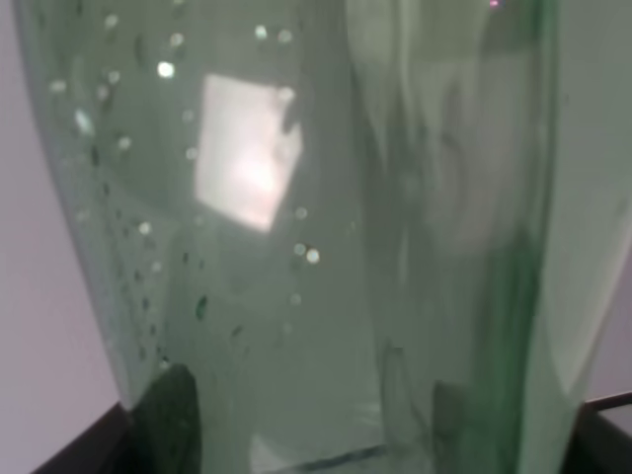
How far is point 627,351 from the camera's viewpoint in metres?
0.273
